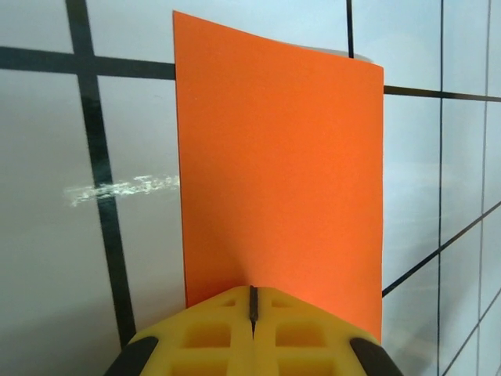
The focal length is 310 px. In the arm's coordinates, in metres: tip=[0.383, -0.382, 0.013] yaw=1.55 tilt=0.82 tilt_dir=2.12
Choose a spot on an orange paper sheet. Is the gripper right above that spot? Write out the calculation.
Orange paper sheet: pixel (280, 119)
Where the gripper would land: (244, 298)
Offset right in the picture ~ 0.014 m
Offset up in the picture ~ 0.056 m
Picture right, in the arm's axes = (cos(yaw), sin(yaw)) = (cos(1.55), sin(1.55)) = (0.021, 1.000)
Picture up, in the arm's axes = (-sin(yaw), cos(yaw)) = (-1.000, 0.021)
Move = offset right * picture right + offset up * picture up = 0.014 * (0.021, 1.000) + 0.056 * (-1.000, 0.021) = (-0.056, 0.015) m
Target = tip + move = (0.383, -0.382) + (-0.056, 0.015) = (0.327, -0.367) m
Distance to move = sqrt((-0.056)**2 + 0.015**2) = 0.058 m
Lined up (within 0.02 m)? 0.058 >= 0.02, so no
